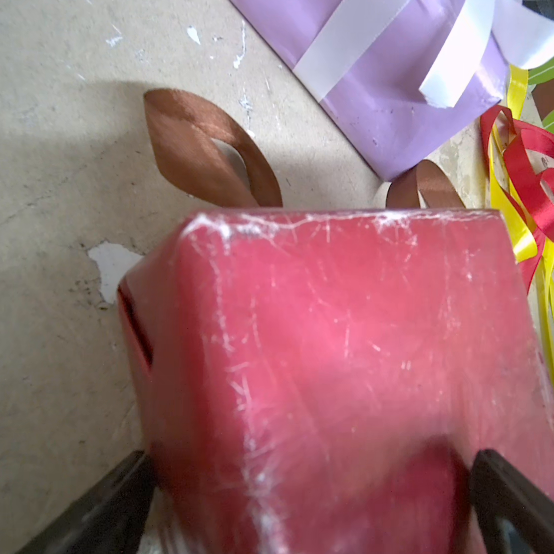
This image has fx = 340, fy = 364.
L/R of the tied white bow located at column 530, row 36 w.r.t. gripper: Right.
the tied white bow located at column 530, row 36 offset from the jaw tips along pointing direction: 4.7 in.
